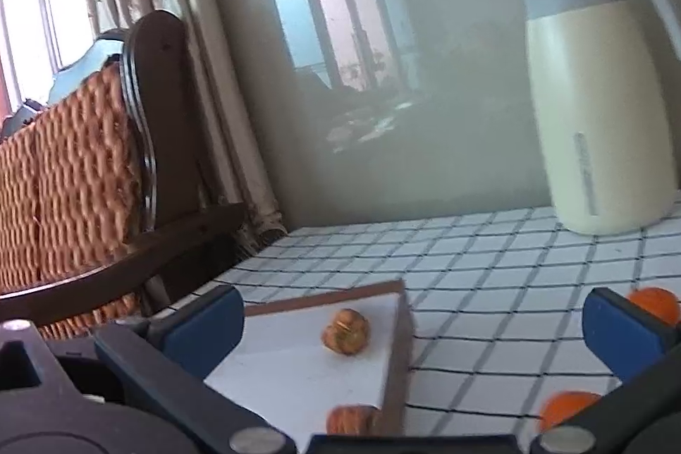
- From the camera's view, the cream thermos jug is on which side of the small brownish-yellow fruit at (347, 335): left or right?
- right
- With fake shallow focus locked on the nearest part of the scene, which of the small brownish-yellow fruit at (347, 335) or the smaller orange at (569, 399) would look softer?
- the small brownish-yellow fruit
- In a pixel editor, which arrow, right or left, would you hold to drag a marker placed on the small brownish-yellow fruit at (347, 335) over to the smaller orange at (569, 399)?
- right
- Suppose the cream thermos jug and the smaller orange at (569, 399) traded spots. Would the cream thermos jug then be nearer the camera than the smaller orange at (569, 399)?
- yes
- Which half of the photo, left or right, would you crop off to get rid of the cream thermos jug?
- right
